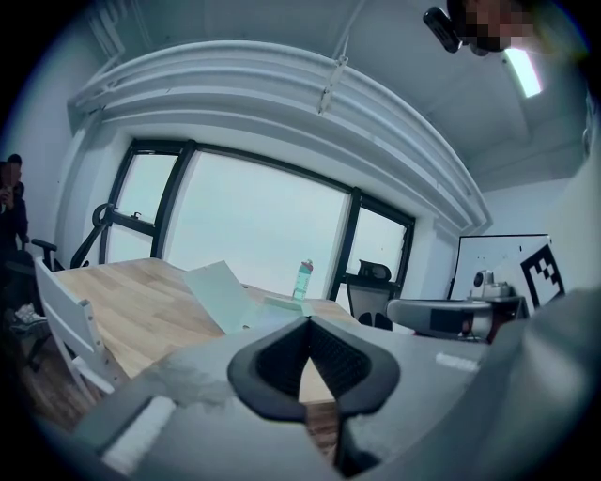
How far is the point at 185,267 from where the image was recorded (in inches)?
41.16

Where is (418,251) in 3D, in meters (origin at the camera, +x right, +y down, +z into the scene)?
(1.300, 0.080, 1.357)

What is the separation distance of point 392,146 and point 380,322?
1.380m

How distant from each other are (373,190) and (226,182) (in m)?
1.363

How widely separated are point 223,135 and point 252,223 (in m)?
0.783

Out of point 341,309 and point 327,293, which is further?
point 327,293

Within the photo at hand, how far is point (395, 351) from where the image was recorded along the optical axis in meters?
0.049

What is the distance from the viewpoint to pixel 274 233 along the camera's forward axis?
3.986 ft

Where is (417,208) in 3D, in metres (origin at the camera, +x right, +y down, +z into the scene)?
(1.205, -0.386, 1.247)

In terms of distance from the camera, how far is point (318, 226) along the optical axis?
1.299m

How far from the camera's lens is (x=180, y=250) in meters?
1.035

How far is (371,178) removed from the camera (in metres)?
1.064

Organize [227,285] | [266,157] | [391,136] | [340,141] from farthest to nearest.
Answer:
[266,157], [340,141], [391,136], [227,285]

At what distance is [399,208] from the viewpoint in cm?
139.8

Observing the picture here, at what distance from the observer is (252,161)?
1.144 m

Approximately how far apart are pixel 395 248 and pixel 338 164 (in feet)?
3.753

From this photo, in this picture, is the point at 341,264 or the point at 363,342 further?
the point at 341,264

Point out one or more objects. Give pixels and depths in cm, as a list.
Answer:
- folder (219, 293): 44.7 cm
